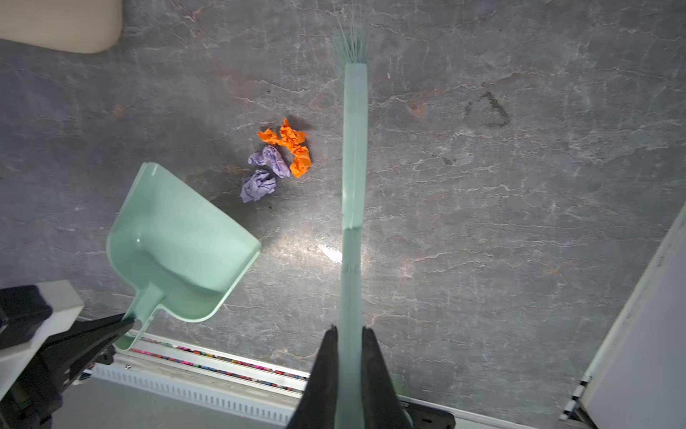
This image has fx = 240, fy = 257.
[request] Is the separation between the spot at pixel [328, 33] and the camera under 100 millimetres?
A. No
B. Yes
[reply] A.
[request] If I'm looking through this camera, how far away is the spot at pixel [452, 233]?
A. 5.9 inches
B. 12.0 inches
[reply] B.
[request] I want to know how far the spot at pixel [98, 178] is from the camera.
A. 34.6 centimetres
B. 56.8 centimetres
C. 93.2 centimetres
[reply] A.
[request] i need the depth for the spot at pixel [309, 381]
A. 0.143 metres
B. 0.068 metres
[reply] B.
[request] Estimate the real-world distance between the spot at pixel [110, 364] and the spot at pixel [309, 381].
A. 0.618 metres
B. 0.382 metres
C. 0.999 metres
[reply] A.
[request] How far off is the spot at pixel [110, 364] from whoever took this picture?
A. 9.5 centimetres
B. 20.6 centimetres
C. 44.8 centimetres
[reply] C.
